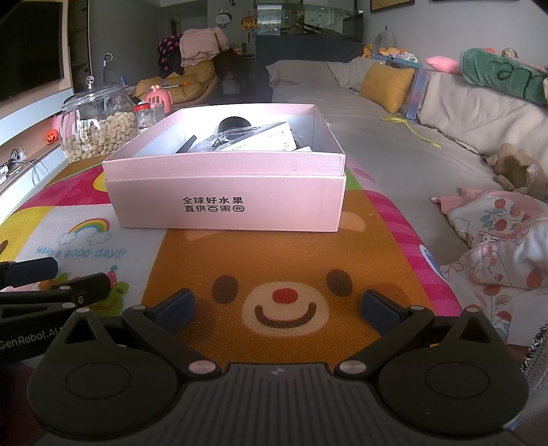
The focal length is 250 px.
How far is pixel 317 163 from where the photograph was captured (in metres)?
0.172

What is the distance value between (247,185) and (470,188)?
44.7cm

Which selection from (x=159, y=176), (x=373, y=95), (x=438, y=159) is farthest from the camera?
(x=373, y=95)

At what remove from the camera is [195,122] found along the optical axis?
309 millimetres

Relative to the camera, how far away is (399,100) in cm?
103.5

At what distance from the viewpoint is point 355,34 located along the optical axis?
181.9cm

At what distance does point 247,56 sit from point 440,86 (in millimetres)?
3491

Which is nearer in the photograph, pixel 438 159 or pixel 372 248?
pixel 372 248

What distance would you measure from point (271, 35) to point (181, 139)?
206.5 centimetres

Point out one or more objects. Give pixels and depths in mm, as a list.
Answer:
- open pink box (226,202): 192 mm

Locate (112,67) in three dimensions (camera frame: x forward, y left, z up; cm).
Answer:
(244.2, 229.8, 228.9)

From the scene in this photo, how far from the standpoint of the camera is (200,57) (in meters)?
1.968

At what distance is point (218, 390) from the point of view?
47 mm

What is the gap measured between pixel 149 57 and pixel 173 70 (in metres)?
2.237

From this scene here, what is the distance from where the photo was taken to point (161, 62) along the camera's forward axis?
6.456 ft

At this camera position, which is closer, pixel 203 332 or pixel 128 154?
pixel 203 332

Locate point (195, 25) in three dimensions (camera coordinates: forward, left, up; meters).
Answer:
(3.976, 1.794, 4.458)

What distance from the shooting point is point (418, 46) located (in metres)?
1.118
